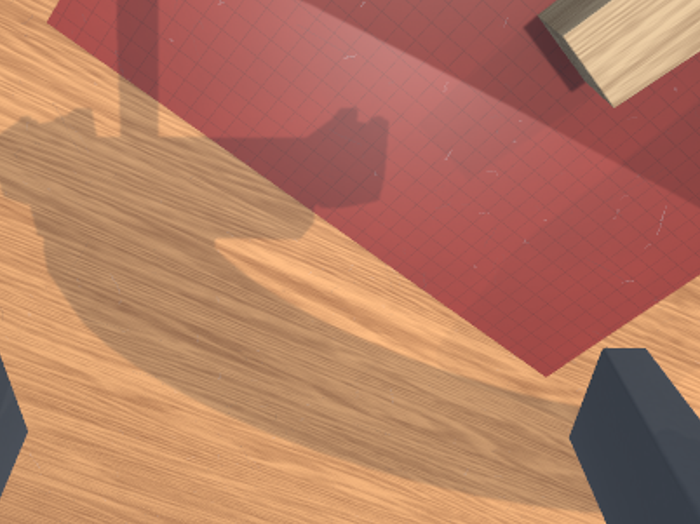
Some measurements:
[INFO] approach-axis distance from the fingertips to the block: 14.9 cm
[INFO] the surface at (6,502) left or right of hand: left
[INFO] the block sideways correction: right: 11.9 cm
[INFO] the surface at (181,232) separation from fingertips: 21.2 cm
[INFO] depth to the surface at (554,44): 25.4 cm
[INFO] tool tip to the surface at (6,502) along axis: 17.7 cm
